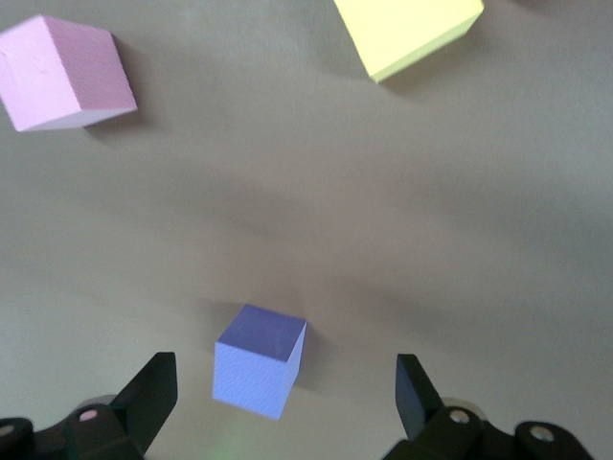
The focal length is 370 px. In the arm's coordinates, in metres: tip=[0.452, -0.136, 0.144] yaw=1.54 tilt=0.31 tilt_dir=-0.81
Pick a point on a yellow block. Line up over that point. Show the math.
Yellow block: at (395, 33)
Where the gripper would land: (336, 254)
Offset right in the picture: about 0.040 m
Offset up in the picture: about 0.148 m
Picture right, in the arm's axes = (cos(yaw), sin(yaw)) = (cos(1.54), sin(1.54)) = (0.031, 1.000)
Picture up, in the arm's axes = (-sin(yaw), cos(yaw)) = (-1.000, 0.031)
Move = offset right * picture right + offset up * picture up = 0.040 * (0.031, 1.000) + 0.148 * (-1.000, 0.031) = (-0.147, 0.045) m
Target = tip + move = (0.452, -0.136) + (-0.147, 0.045) = (0.305, -0.091) m
Length of the move = sqrt((-0.147)^2 + 0.045^2) = 0.154 m
Lined up already (within 0.02 m)? 0.154 >= 0.02, so no
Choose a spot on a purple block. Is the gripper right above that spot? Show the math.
Purple block: at (259, 350)
Where the gripper would land: (336, 254)
Offset right in the picture: about -0.054 m
Offset up in the picture: about -0.065 m
Picture right, in the arm's axes = (cos(yaw), sin(yaw)) = (cos(1.54), sin(1.54)) = (0.031, 1.000)
Picture up, in the arm's axes = (-sin(yaw), cos(yaw)) = (-1.000, 0.031)
Move = offset right * picture right + offset up * picture up = -0.054 * (0.031, 1.000) + (-0.065) * (-1.000, 0.031) = (0.063, -0.056) m
Target = tip + move = (0.452, -0.136) + (0.063, -0.056) = (0.515, -0.192) m
Length of the move = sqrt(0.063^2 + (-0.056)^2) = 0.084 m
Lined up (within 0.02 m)? 0.084 >= 0.02, so no
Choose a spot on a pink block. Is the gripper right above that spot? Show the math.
Pink block: at (62, 76)
Where the gripper would land: (336, 254)
Offset right in the picture: about -0.174 m
Offset up in the picture: about 0.139 m
Picture right, in the arm's axes = (cos(yaw), sin(yaw)) = (cos(1.54), sin(1.54)) = (0.031, 1.000)
Picture up, in the arm's axes = (-sin(yaw), cos(yaw)) = (-1.000, 0.031)
Move = offset right * picture right + offset up * picture up = -0.174 * (0.031, 1.000) + 0.139 * (-1.000, 0.031) = (-0.144, -0.170) m
Target = tip + move = (0.452, -0.136) + (-0.144, -0.170) = (0.308, -0.306) m
Length of the move = sqrt((-0.144)^2 + (-0.170)^2) = 0.223 m
Lined up (within 0.02 m)? 0.223 >= 0.02, so no
